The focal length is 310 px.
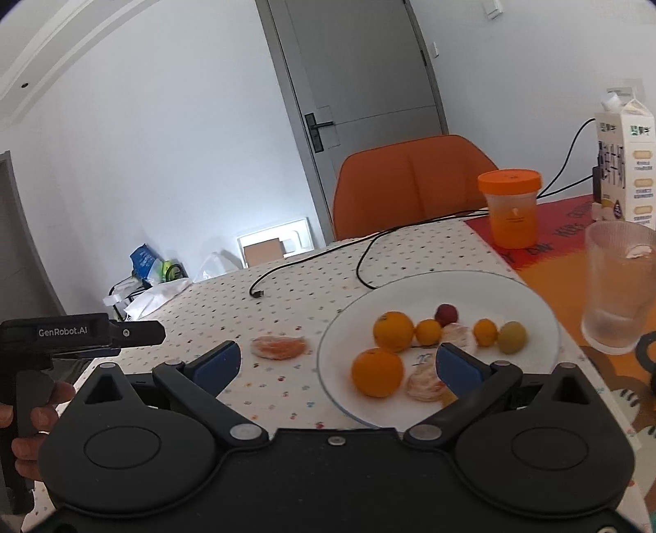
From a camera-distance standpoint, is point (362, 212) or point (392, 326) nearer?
point (392, 326)

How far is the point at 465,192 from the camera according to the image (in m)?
0.750

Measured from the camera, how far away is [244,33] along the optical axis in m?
1.362

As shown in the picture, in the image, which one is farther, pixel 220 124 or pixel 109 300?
pixel 109 300

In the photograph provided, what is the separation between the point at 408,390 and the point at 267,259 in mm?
1716

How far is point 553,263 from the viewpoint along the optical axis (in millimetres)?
341

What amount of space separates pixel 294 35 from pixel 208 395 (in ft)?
6.283

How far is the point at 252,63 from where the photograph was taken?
1451 millimetres

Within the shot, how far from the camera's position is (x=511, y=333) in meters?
0.222

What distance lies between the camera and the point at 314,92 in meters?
1.523

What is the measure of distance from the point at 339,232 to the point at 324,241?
1.144 meters

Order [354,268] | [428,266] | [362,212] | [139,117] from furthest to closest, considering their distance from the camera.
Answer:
[139,117] > [362,212] > [354,268] > [428,266]

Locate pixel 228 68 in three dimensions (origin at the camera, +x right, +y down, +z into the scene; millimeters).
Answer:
(-649, -1212, 1454)

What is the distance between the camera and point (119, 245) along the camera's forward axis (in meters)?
1.878

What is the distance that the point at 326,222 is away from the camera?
72.02 inches

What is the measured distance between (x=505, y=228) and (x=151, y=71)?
2167 mm

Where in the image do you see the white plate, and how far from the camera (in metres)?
(533,295), 0.238 metres

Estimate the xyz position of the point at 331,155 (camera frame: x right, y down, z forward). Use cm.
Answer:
(-3.0, -66.3, 167.7)
